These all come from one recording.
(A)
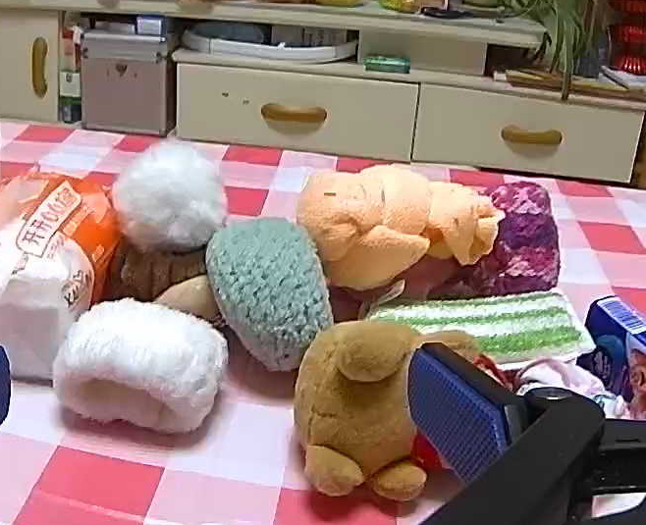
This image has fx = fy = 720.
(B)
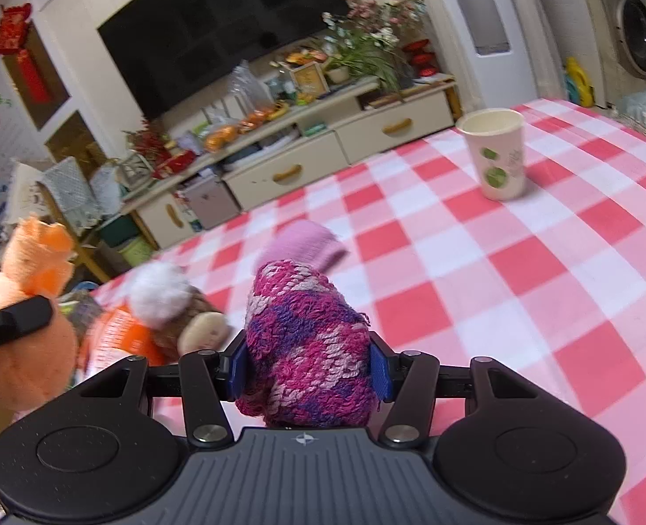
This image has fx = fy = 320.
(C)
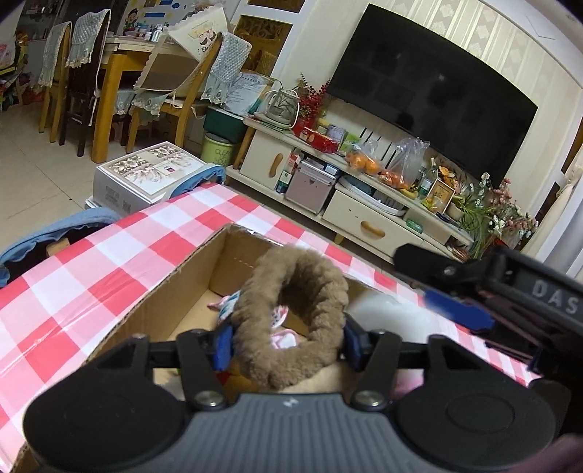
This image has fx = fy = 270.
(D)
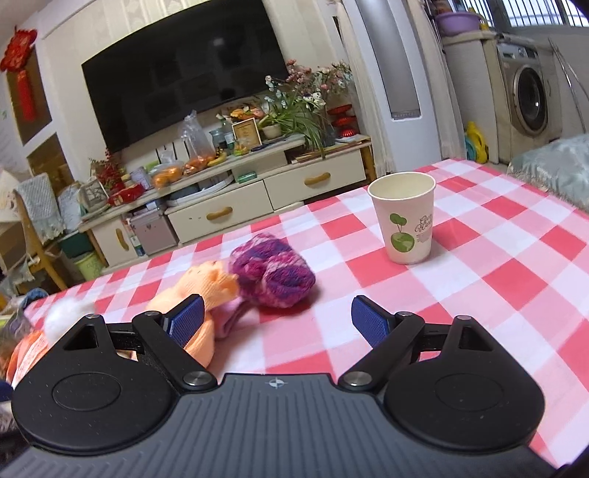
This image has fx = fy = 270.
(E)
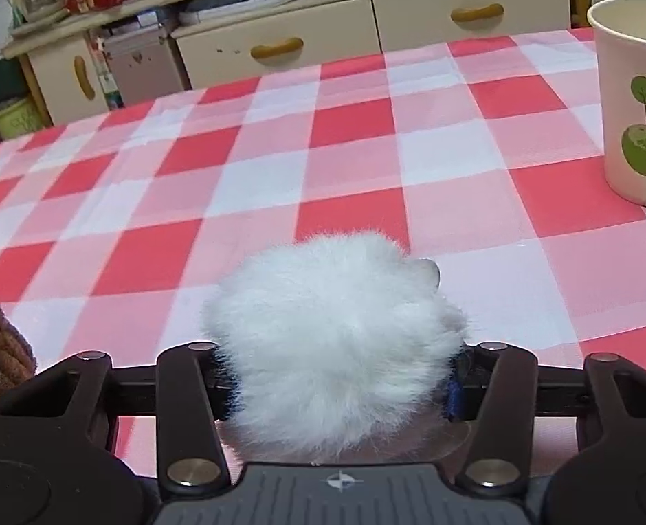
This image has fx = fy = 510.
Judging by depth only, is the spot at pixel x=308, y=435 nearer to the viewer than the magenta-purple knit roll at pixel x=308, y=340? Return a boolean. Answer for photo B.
true
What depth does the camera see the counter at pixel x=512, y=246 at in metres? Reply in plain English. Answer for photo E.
By my estimate, the counter at pixel x=512, y=246 is 0.20 m from the camera.
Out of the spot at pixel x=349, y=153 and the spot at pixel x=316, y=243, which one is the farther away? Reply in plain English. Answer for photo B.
Checking the spot at pixel x=349, y=153 against the spot at pixel x=316, y=243, the farther from the camera turns out to be the spot at pixel x=349, y=153.
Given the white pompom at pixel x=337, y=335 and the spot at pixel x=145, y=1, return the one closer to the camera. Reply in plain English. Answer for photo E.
Of the white pompom at pixel x=337, y=335 and the spot at pixel x=145, y=1, the one in front from the camera's view is the white pompom at pixel x=337, y=335.
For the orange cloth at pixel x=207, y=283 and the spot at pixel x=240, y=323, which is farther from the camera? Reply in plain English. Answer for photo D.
Given the orange cloth at pixel x=207, y=283 and the spot at pixel x=240, y=323, the farther one from the lens is the spot at pixel x=240, y=323.
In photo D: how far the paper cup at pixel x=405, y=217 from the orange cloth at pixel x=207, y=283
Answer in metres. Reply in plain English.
The distance separating the paper cup at pixel x=405, y=217 and the orange cloth at pixel x=207, y=283 is roughly 0.19 m.
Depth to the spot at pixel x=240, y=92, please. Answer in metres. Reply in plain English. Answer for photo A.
Measured from the camera, the spot at pixel x=240, y=92 is 1.50 m away.
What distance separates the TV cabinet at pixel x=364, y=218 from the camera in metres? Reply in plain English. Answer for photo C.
The depth of the TV cabinet at pixel x=364, y=218 is 1.30 m.
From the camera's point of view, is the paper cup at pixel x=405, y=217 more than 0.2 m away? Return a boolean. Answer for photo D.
true
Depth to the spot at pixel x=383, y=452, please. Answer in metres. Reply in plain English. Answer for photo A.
Looking through the camera, the spot at pixel x=383, y=452 is about 0.28 m away.
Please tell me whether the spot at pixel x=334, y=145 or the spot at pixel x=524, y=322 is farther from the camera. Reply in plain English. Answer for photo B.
Seen from the camera, of the spot at pixel x=334, y=145 and the spot at pixel x=524, y=322 the further one is the spot at pixel x=334, y=145.
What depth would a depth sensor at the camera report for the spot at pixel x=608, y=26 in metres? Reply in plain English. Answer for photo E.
From where the picture was taken, the spot at pixel x=608, y=26 is about 0.18 m away.
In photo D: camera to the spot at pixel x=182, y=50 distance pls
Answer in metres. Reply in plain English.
The spot at pixel x=182, y=50 sits 1.18 m from the camera.
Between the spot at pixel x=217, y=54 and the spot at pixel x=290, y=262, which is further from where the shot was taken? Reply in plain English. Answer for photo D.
Between the spot at pixel x=217, y=54 and the spot at pixel x=290, y=262, the one that lies farther from the camera is the spot at pixel x=217, y=54.
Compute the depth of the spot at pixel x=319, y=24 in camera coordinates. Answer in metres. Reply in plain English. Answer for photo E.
The spot at pixel x=319, y=24 sits 1.15 m from the camera.
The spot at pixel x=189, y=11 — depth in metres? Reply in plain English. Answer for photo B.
The range from the camera to the spot at pixel x=189, y=11 is 1.08 m.
